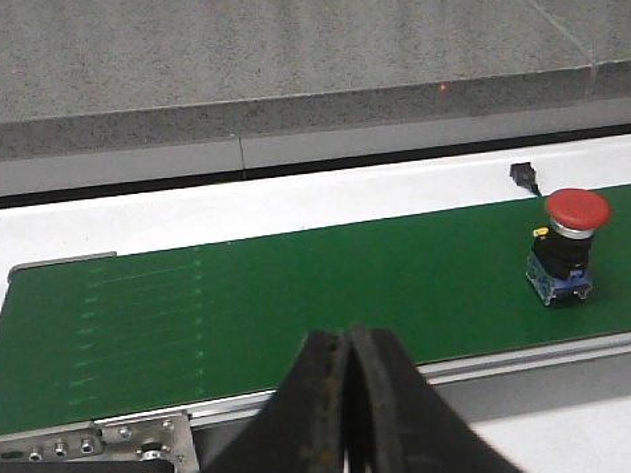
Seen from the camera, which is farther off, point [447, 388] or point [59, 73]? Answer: point [59, 73]
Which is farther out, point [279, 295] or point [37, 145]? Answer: point [37, 145]
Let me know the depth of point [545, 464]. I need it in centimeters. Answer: 42.5
